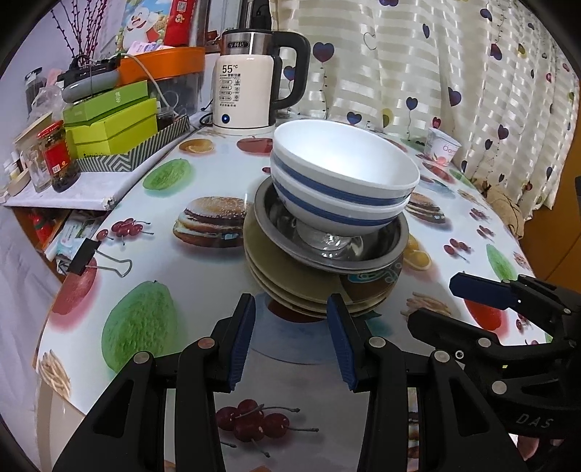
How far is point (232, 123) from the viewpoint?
15.80 inches

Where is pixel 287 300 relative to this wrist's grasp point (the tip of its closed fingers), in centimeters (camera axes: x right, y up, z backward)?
(-0.1, -0.6, -2.6)

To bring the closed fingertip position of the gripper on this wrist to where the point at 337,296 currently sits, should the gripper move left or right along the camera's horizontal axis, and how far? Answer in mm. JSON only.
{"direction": "right", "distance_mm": 27}

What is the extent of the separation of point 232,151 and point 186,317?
0.992 ft

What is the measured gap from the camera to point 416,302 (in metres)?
0.19

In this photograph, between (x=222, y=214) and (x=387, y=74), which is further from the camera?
(x=387, y=74)

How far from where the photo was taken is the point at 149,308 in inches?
6.19

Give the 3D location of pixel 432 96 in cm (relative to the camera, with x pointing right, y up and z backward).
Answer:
(45.7, 47.1, -48.3)

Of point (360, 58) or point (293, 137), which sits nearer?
point (293, 137)

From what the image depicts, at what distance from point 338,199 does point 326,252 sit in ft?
0.26

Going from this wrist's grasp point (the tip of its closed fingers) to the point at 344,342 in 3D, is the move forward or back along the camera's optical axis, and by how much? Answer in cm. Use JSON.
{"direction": "back", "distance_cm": 4.8}

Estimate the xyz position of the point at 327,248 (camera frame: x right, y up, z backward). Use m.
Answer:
(0.034, -0.004, -0.193)

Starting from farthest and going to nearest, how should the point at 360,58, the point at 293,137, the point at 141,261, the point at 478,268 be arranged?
1. the point at 360,58
2. the point at 478,268
3. the point at 141,261
4. the point at 293,137

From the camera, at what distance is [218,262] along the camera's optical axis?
200 millimetres

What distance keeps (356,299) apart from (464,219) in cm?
33.3

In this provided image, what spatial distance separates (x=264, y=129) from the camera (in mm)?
434

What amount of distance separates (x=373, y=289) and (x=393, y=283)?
21mm

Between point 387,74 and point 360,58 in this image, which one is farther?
point 387,74

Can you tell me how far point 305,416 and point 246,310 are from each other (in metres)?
0.09

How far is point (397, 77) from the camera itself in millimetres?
467

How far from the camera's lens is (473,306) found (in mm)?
190

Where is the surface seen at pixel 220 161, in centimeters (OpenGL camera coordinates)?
(-11.1, 13.4, -33.2)

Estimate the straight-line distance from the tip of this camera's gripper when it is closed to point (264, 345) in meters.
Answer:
0.05

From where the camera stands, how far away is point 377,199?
0.392 ft

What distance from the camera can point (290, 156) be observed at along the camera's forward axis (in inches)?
4.74

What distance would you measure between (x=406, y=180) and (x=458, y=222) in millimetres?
264

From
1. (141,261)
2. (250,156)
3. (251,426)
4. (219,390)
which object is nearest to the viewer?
(219,390)
